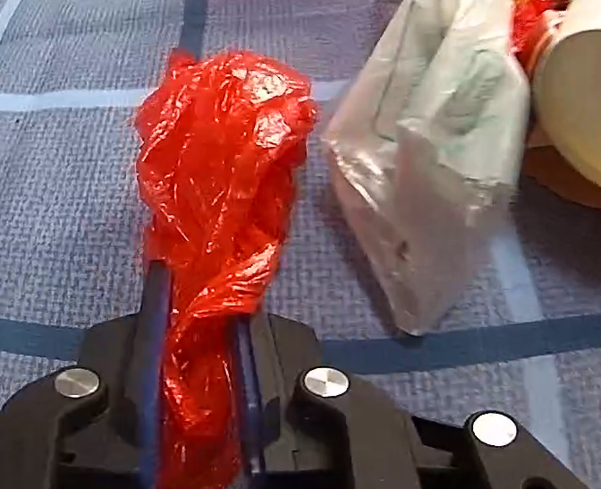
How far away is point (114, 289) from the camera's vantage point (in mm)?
156

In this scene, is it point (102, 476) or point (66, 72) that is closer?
point (102, 476)

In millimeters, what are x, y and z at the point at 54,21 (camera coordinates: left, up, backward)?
(119, 107, -233)

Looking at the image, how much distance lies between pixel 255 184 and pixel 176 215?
0.063ft

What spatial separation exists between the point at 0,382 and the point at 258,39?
164 millimetres

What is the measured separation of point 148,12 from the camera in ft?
0.763

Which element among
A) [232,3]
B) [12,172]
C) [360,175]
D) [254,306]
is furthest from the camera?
[232,3]

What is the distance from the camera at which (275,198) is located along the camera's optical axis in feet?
0.402

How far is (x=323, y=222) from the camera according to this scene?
0.550ft

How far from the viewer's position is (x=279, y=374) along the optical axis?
8.9 cm

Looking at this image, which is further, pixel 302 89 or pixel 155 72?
pixel 155 72

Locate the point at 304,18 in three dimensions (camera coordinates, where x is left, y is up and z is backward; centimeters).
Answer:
(-0.4, 9.7, -22.7)

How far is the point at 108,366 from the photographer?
3.32 inches

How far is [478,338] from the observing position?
145 mm

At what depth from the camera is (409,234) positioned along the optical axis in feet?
0.418

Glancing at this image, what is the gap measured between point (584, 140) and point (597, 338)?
2.24 inches

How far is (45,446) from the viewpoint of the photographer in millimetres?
63

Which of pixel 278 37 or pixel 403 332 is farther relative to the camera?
pixel 278 37

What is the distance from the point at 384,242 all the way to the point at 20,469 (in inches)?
3.82

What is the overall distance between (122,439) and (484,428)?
52 millimetres

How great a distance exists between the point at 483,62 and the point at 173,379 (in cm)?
9.3

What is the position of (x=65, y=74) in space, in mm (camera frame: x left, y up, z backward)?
(99, 71, -211)

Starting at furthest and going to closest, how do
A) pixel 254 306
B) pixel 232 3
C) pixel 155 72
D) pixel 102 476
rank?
pixel 232 3
pixel 155 72
pixel 254 306
pixel 102 476
